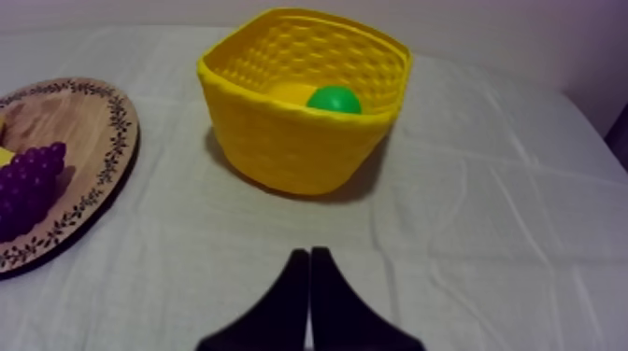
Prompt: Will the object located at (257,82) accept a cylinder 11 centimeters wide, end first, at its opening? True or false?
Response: True.

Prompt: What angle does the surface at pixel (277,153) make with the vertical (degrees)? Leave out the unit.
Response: 6

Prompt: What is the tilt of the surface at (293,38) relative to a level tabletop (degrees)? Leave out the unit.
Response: 84

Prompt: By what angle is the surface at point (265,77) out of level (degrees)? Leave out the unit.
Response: 72

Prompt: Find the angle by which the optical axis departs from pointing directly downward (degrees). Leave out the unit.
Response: 45

